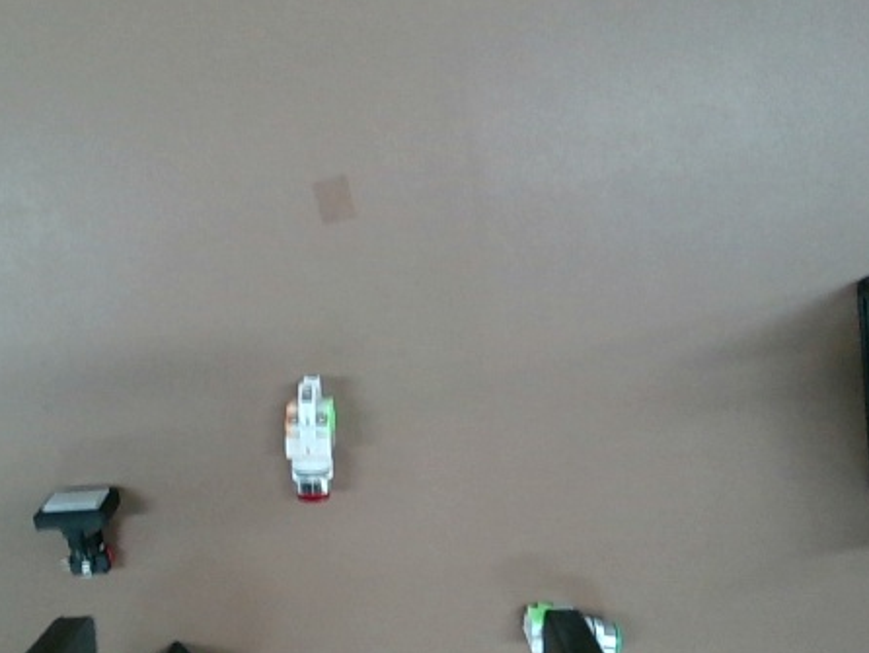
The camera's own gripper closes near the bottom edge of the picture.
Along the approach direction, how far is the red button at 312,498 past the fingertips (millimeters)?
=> Around 346 millimeters
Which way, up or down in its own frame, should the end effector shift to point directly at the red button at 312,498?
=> Down
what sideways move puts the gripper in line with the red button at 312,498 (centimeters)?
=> Left: 3.1 centimeters
